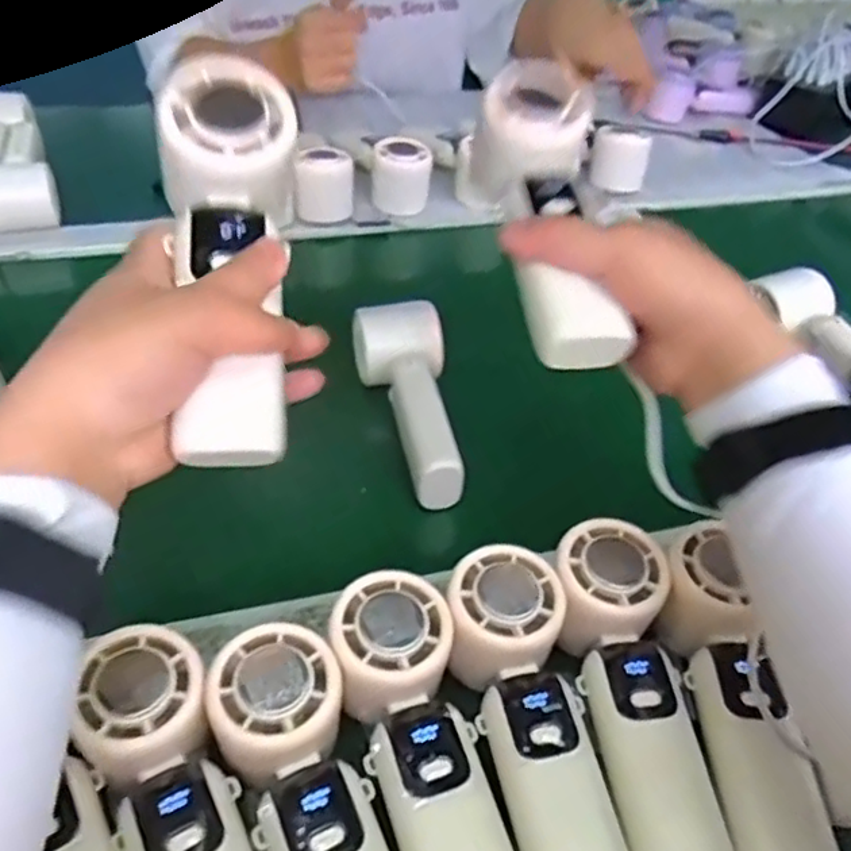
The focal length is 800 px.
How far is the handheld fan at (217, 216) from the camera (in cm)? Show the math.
Edge pixels: (225, 55), (225, 467)
True span ~ 16.9 cm
Apparent span = 467 - 55 = 412 px
Depth = focal length * true span / apparent span = 800 * 16.9 / 412 = 32.8 cm
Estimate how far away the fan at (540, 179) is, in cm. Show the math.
Edge pixels: (516, 59), (573, 371)
True span ~ 15.4 cm
Apparent span = sqrt((573 - 516)**2 + (371 - 59)**2) = 317 px
Depth = focal length * true span / apparent span = 800 * 15.4 / 317 = 38.9 cm
